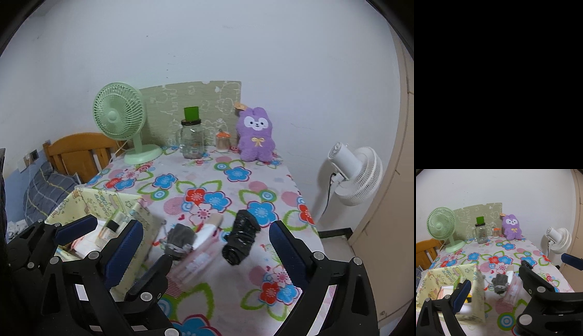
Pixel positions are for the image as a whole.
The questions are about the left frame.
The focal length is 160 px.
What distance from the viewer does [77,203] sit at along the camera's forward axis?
0.272 m

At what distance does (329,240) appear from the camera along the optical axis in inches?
36.58

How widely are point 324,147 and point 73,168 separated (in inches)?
61.16

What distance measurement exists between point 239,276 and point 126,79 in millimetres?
823

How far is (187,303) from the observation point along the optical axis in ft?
0.592

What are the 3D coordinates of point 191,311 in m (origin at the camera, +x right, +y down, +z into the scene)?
(-0.020, 0.194, 0.168)

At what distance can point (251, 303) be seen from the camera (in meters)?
0.173

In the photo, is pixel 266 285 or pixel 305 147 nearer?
pixel 266 285

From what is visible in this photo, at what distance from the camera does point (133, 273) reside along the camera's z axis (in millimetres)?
202

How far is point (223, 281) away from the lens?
0.211 m

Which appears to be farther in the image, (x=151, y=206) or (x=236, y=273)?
(x=151, y=206)

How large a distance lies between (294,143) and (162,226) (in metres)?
0.635

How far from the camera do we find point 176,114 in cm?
64.5

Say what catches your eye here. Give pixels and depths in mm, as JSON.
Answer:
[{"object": "black crinkled plastic roll", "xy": [240, 239], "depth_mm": 250}, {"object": "pink-and-white soft pack", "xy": [196, 258], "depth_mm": 228}]

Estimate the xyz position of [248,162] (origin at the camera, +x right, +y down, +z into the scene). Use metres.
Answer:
(0.148, -0.052, 0.545)

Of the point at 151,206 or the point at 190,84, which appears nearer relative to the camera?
the point at 151,206

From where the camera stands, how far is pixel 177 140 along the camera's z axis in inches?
27.93

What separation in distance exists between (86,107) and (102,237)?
83.9 cm
